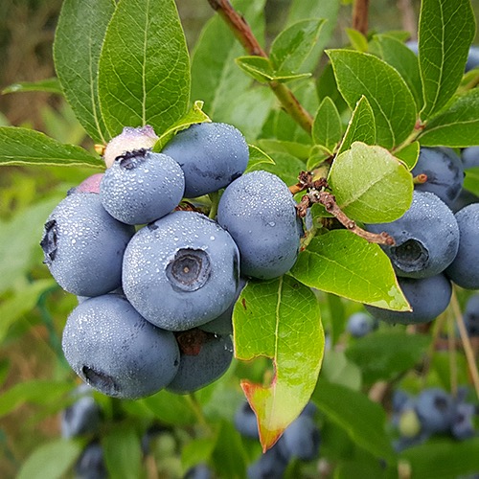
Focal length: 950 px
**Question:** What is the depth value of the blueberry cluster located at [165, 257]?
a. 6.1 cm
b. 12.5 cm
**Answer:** b.

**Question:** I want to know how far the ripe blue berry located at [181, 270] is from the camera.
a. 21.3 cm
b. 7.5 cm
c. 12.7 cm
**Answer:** c.

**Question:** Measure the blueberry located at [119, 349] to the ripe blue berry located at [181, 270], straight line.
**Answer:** 1.5 cm.

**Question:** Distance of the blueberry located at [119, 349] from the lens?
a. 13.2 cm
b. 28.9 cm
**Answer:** a.

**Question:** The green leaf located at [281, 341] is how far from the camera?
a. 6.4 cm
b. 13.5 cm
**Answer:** b.

